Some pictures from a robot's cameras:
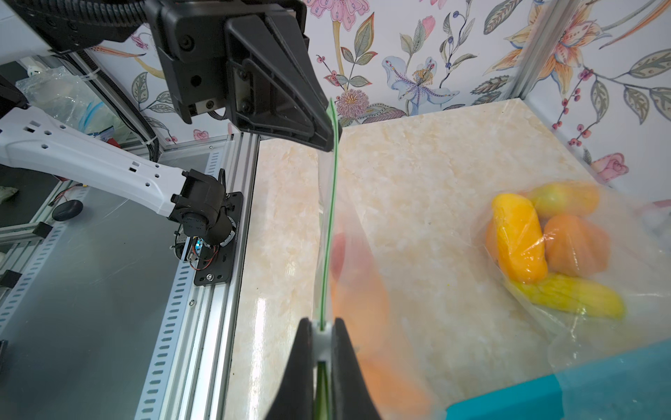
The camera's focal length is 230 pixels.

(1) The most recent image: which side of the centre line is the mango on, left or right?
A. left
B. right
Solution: B.
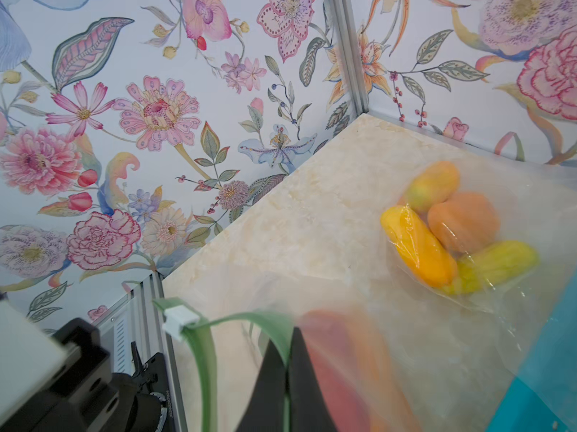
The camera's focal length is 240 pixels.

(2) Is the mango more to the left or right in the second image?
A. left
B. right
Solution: B.
